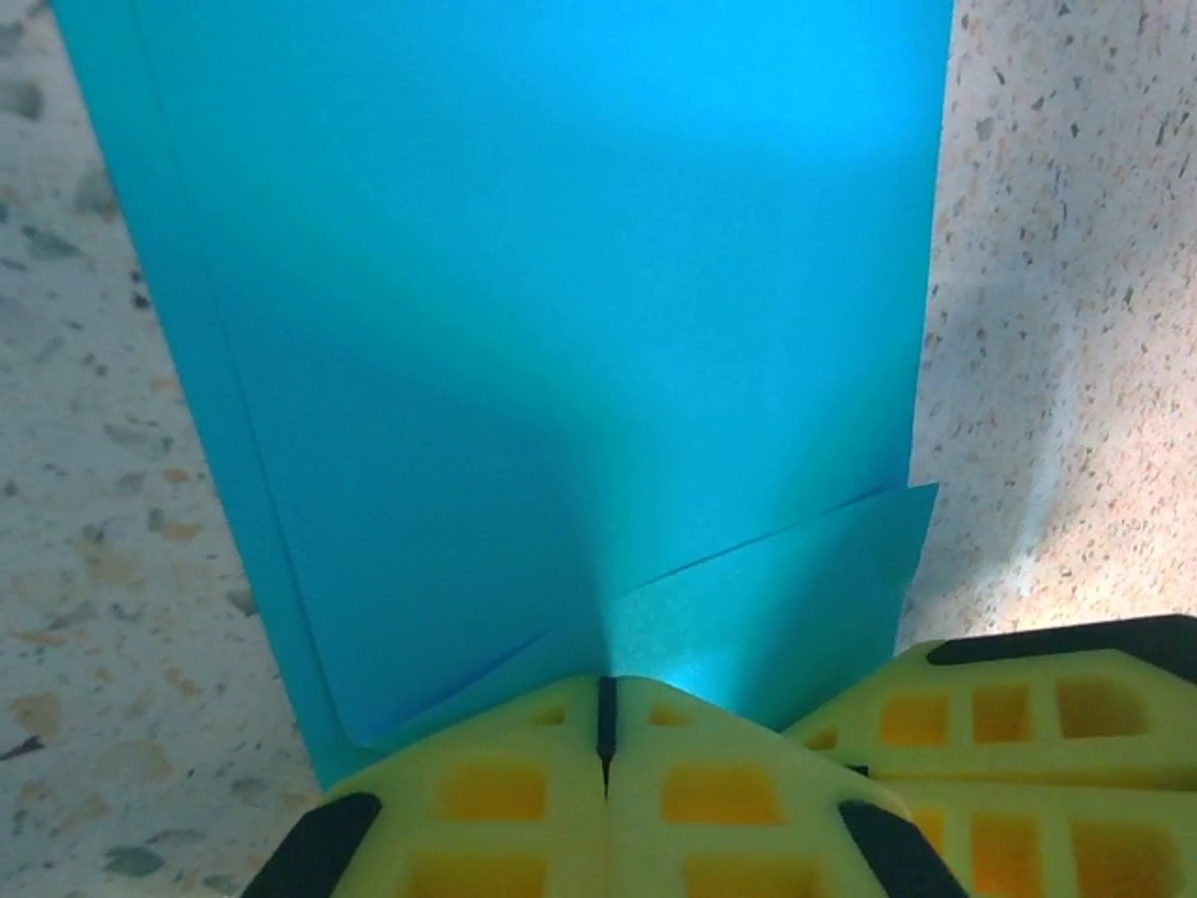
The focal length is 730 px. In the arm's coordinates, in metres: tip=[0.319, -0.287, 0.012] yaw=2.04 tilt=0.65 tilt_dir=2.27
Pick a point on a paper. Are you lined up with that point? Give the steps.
Paper: pixel (563, 337)
Going straight down, the gripper lands at: (596, 704)
Error right in the image ≈ -0.004 m
Error up in the image ≈ 0.048 m
Image right, in the arm's axes = (cos(yaw), sin(yaw)) = (cos(2.04), sin(2.04)) = (-0.452, 0.892)
Image up, in the arm's axes = (-sin(yaw), cos(yaw)) = (-0.892, -0.452)
Move = error right × image right + error up × image up = -0.004 × (-0.452, 0.892) + 0.048 × (-0.892, -0.452) = (-0.041, -0.025) m
New position = tip + move = (0.319, -0.287) + (-0.041, -0.025) = (0.278, -0.312) m
Distance to move = √((-0.041)² + (-0.025)²) = 0.048 m
Lined up (within 0.02 m)? 0.048 ≥ 0.02, so no
